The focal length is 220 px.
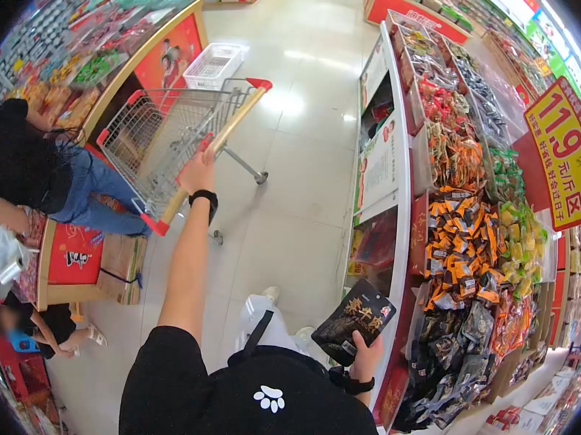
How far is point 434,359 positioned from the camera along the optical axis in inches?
17.86

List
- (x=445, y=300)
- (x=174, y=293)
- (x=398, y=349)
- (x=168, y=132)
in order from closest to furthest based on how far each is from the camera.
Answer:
1. (x=174, y=293)
2. (x=445, y=300)
3. (x=398, y=349)
4. (x=168, y=132)

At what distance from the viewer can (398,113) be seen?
2.897 ft

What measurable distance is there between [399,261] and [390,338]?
0.273m

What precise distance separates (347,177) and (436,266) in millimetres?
1041

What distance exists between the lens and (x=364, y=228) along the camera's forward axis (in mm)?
1348

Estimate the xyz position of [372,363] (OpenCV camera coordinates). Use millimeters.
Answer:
(160, 287, 348)

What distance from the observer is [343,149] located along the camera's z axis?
153.7cm

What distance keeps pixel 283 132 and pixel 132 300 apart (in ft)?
4.909

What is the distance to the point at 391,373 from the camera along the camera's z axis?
59.2 cm

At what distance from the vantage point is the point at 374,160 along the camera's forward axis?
1.151 metres

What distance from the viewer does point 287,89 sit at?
1529 mm

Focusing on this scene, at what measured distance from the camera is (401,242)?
713 mm

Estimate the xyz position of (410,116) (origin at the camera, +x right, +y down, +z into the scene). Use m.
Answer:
(0.508, -0.437, 0.783)

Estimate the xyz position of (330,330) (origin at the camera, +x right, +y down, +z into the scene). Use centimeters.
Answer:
(8.6, 24.2, 42.9)

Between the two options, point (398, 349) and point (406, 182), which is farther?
point (406, 182)

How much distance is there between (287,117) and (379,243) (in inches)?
41.95

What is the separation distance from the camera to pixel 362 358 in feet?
1.165

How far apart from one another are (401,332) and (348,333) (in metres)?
0.377

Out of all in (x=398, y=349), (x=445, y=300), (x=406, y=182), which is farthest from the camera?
(x=406, y=182)

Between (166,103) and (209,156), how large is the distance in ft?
4.048

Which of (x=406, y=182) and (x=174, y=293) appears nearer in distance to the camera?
(x=174, y=293)
